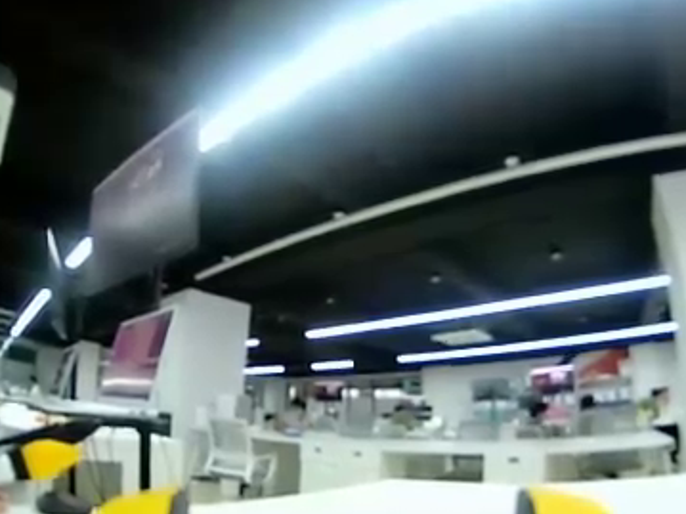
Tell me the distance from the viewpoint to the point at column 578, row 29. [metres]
Approximately 1.675 m
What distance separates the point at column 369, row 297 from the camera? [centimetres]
Approximately 521.6 cm
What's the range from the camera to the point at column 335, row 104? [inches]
Approximately 98.5 in
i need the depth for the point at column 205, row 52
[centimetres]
Approximately 200.5 cm
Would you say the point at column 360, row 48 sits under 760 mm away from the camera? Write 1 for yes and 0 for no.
0
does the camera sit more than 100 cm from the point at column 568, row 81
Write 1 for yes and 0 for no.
1
